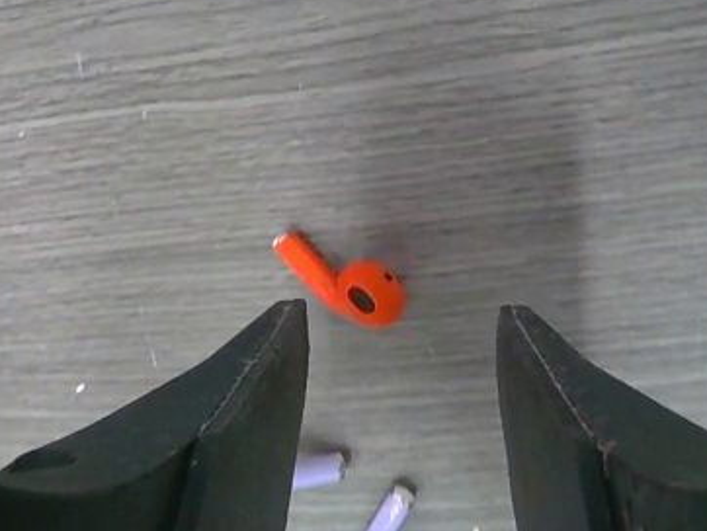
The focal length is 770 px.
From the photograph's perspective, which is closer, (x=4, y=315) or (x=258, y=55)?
(x=258, y=55)

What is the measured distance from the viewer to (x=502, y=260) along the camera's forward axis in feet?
0.53

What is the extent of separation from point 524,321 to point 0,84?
139 mm

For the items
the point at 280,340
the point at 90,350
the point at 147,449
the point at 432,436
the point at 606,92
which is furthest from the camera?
the point at 90,350

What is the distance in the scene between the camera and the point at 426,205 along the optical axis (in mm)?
165

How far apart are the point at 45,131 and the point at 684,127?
0.478 feet

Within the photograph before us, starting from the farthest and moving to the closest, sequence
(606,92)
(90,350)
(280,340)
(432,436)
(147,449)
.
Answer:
(90,350) → (432,436) → (606,92) → (280,340) → (147,449)

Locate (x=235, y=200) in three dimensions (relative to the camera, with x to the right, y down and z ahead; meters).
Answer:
(-0.027, -0.015, 0.177)

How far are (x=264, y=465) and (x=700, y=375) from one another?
9.4 centimetres

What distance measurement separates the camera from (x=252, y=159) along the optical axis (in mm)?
175

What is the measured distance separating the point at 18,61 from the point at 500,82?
0.12 m

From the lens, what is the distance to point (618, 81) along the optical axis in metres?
0.15

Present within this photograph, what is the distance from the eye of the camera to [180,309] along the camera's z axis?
0.610 ft

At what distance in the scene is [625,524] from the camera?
61 millimetres

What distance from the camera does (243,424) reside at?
10.1 centimetres

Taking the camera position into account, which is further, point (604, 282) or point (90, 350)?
point (90, 350)

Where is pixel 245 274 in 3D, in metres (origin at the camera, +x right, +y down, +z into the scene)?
(-0.025, 0.002, 0.180)

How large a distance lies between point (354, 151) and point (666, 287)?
2.83 inches

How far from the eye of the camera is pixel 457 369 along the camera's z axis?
16.9 cm

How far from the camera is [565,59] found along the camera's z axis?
0.15m

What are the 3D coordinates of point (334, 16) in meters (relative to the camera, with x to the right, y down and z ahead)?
(-0.004, -0.054, 0.164)

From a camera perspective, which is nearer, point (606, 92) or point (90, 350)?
point (606, 92)

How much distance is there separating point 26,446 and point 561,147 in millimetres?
153
